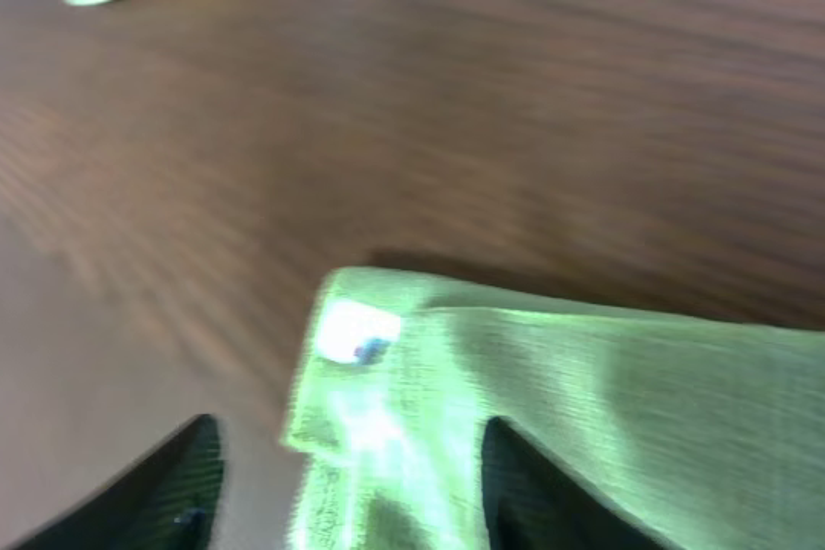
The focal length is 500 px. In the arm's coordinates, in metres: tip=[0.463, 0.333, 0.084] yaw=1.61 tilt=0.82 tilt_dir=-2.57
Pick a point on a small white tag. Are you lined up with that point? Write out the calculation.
Small white tag: at (359, 327)
Where the gripper would land, going straight down: (445, 436)
Gap right in the picture ≈ -0.030 m
Gap up in the picture ≈ 0.034 m
Picture right, in the arm's axes = (cos(yaw), sin(yaw)) = (cos(1.61), sin(1.61)) = (-0.039, 0.999)
Picture up, in the arm's axes = (-sin(yaw), cos(yaw)) = (-0.999, -0.039)
Move = gap right · picture right + gap up · picture up = -0.030 · (-0.039, 0.999) + 0.034 · (-0.999, -0.039) = (-0.033, -0.031) m
Target = tip + move = (0.463, 0.333) + (-0.033, -0.031) = (0.430, 0.302) m
Length of the move = √((-0.033)² + (-0.031)²) = 0.045 m
Lined up (within 0.02 m)? 0.045 ≥ 0.02, so no
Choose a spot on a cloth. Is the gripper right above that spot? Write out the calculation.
Cloth: at (676, 407)
Where the gripper would land, going straight down: (445, 436)
Gap right in the picture ≈ 0.058 m
Gap up in the picture ≈ 0.009 m
Picture right, in the arm's axes = (cos(yaw), sin(yaw)) = (cos(1.61), sin(1.61)) = (-0.039, 0.999)
Picture up, in the arm's axes = (-sin(yaw), cos(yaw)) = (-0.999, -0.039)
Move = gap right · picture right + gap up · picture up = 0.058 · (-0.039, 0.999) + 0.009 · (-0.999, -0.039) = (-0.011, 0.058) m
Target = tip + move = (0.463, 0.333) + (-0.011, 0.058) = (0.452, 0.391) m
Length of the move = √((-0.011)² + 0.058²) = 0.059 m
Lined up (within 0.02 m)? 0.059 ≥ 0.02, so no
